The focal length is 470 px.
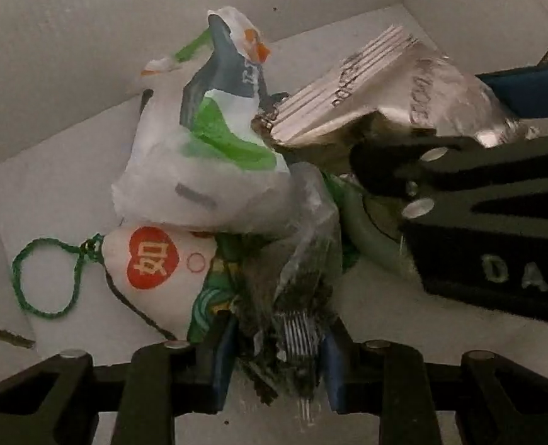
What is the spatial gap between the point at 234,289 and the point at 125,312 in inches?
2.49

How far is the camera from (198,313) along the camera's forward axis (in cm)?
16.4

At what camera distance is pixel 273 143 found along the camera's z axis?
15.1 cm

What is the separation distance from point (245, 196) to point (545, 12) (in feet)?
0.521

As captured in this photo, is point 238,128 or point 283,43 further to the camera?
point 283,43

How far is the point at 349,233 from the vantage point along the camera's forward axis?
203 millimetres

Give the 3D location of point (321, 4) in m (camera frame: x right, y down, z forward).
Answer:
(0.026, -0.119, 0.239)

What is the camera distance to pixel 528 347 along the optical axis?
0.200 metres

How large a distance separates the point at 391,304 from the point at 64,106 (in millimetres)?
182

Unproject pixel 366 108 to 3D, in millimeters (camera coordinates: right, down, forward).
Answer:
(29, -36, 144)

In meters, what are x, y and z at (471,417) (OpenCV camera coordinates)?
(0.038, 0.038, 0.080)

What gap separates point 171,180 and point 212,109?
0.087ft

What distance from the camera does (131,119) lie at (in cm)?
22.9

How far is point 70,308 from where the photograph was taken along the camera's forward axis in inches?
7.75

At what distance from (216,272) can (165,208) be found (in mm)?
30

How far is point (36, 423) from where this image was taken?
0.213 feet

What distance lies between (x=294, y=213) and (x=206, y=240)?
1.34 inches

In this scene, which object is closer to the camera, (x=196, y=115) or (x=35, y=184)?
(x=196, y=115)

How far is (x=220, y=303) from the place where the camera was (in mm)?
164

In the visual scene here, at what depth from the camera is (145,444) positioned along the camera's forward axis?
0.203 ft

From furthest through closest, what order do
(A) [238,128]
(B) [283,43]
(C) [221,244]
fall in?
(B) [283,43], (C) [221,244], (A) [238,128]

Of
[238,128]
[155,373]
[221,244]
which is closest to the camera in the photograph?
[155,373]

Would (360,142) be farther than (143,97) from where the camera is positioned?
No
